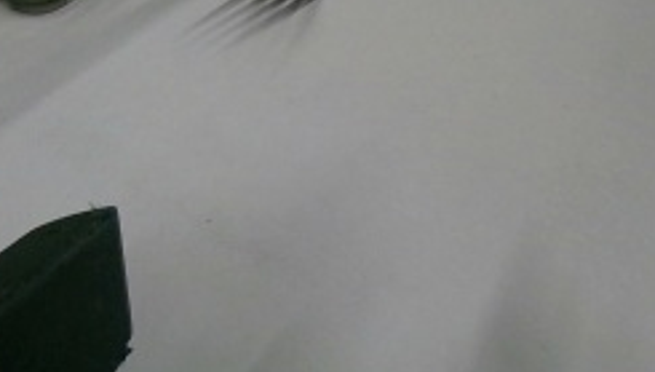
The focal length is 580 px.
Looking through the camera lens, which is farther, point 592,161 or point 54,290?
point 592,161

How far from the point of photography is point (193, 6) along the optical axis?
0.22 metres

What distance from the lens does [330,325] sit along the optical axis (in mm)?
142

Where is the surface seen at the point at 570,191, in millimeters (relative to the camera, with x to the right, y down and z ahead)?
(76, 2, 178)

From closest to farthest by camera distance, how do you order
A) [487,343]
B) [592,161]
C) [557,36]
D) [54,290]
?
1. [54,290]
2. [487,343]
3. [592,161]
4. [557,36]

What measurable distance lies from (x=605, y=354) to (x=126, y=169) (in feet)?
0.45

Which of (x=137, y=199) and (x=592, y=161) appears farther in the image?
(x=592, y=161)

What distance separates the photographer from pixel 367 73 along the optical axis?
203 mm

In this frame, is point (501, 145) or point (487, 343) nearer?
point (487, 343)

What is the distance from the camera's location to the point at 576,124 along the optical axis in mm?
197

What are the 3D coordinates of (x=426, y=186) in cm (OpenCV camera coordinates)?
(3.0, 0.0, 17.3)

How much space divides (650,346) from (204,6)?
0.18 meters

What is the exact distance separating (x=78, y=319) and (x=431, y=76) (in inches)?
6.25

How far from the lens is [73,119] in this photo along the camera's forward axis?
0.18m

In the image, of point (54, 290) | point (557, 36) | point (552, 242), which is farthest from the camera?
point (557, 36)

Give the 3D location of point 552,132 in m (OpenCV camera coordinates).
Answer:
(0.076, -0.018, 0.193)

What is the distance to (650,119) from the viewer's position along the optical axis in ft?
0.67

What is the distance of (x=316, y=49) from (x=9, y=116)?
0.328 ft

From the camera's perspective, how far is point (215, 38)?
0.21m

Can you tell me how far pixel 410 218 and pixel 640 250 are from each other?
6.9cm

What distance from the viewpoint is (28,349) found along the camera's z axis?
2.56 inches

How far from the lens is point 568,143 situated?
7.52 inches

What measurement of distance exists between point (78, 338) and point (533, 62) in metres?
0.19
